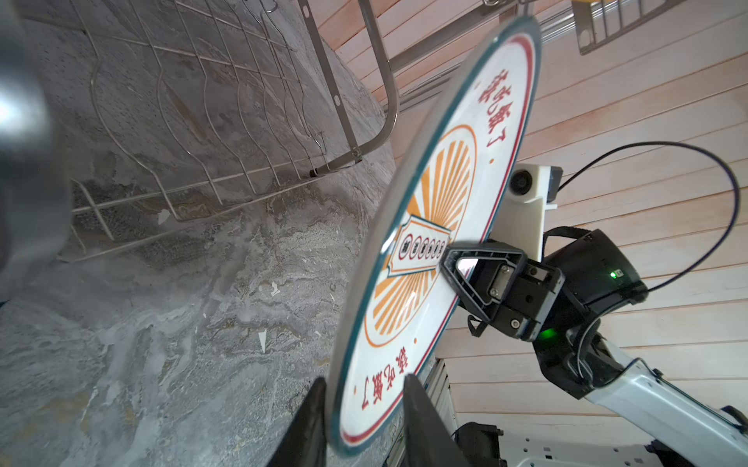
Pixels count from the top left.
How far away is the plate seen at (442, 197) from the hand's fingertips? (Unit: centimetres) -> 8.2
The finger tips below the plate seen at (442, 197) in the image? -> yes
